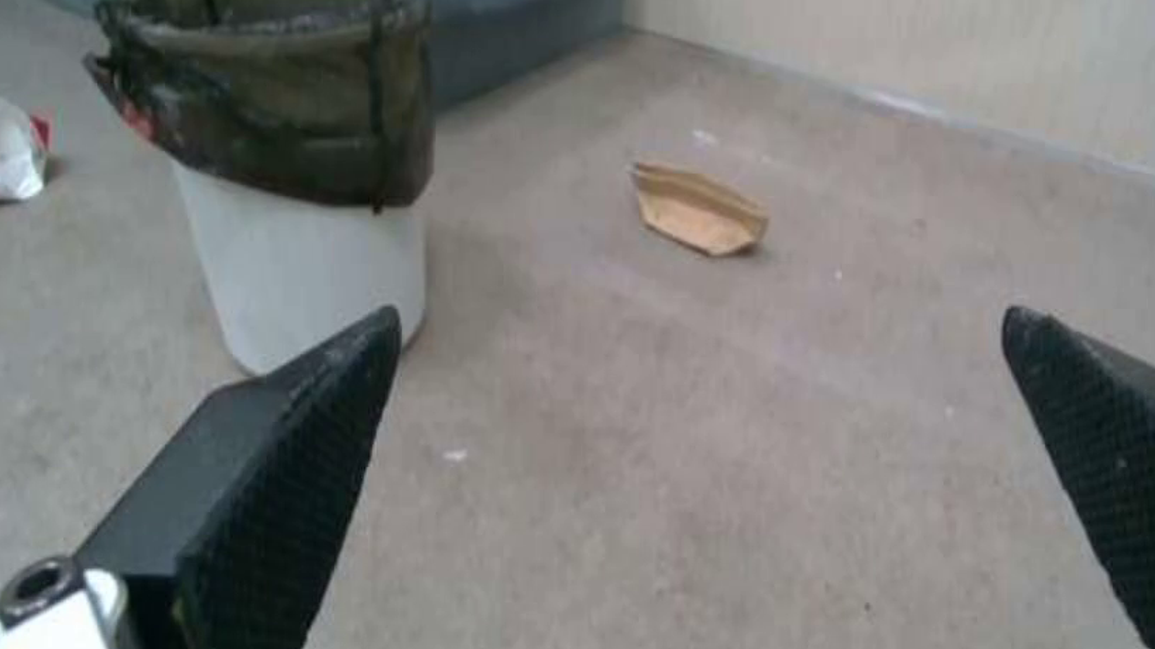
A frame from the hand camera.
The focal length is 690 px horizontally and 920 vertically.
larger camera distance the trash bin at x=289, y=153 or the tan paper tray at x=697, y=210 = The tan paper tray.
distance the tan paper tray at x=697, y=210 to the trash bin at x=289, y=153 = 53.3 centimetres.
